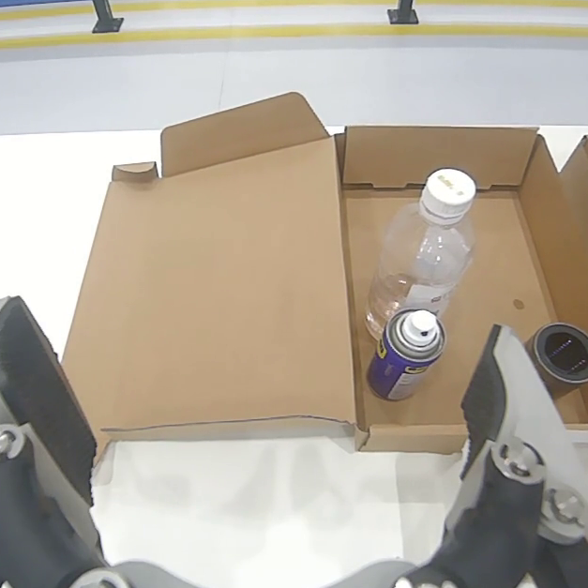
The real-world width of the spray can at 410,344 is close to 4 cm.
Looking through the camera, the spray can at 410,344 is about 31 cm away.
